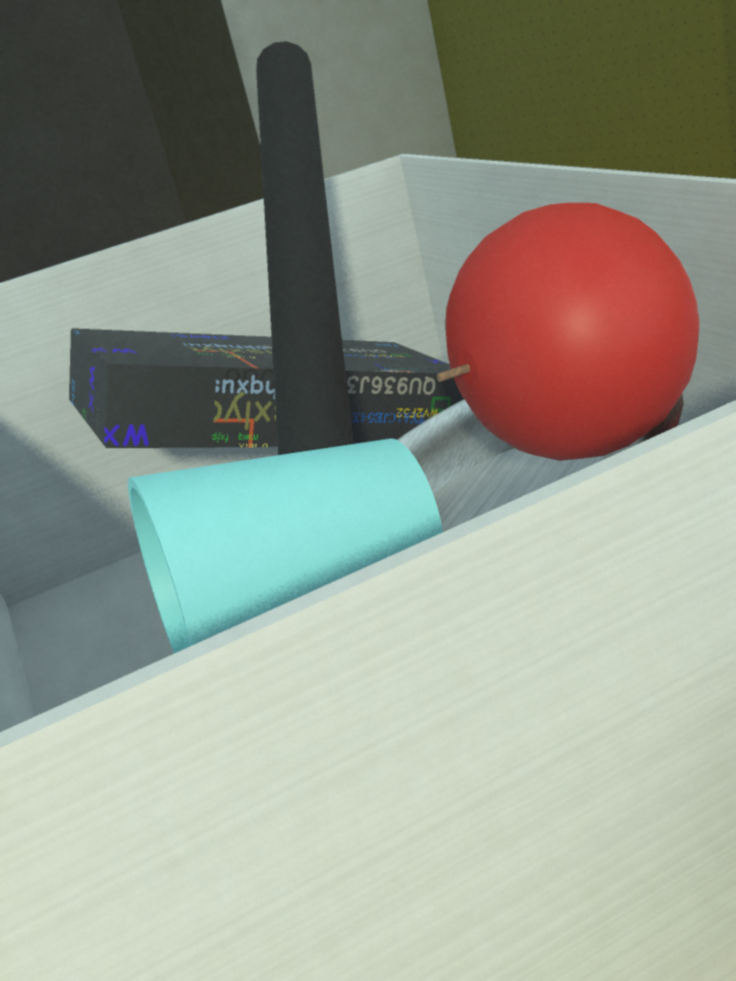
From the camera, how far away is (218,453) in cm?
57.8

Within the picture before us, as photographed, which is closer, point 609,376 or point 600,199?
point 609,376

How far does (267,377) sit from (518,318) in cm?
17.1

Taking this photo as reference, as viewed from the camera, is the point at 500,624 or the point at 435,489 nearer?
the point at 500,624

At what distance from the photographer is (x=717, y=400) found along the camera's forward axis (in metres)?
0.396

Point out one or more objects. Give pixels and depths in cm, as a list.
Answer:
- cup [273,530]: 26.4 cm

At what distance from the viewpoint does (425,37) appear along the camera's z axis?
164.94 inches

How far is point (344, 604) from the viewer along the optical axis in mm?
169

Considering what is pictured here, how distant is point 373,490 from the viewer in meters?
0.278

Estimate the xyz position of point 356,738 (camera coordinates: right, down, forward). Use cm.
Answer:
(-0.2, 4.5, 17.9)

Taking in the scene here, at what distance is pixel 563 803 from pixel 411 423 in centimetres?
27.6

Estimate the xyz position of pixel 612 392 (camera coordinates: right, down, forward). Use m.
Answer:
(0.069, -0.028, 0.281)

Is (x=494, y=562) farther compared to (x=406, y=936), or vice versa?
(x=406, y=936)

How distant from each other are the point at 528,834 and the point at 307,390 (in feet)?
0.545

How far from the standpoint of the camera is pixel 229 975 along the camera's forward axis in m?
0.185

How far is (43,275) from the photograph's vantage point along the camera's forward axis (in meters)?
0.507

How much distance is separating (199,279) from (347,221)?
9.1cm

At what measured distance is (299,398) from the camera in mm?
324
